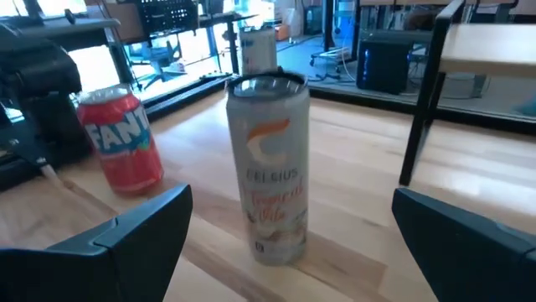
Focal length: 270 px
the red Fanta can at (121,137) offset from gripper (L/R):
0.173 meters left
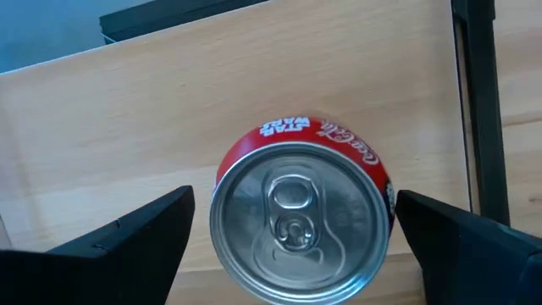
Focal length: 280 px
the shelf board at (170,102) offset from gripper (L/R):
0.092 meters left
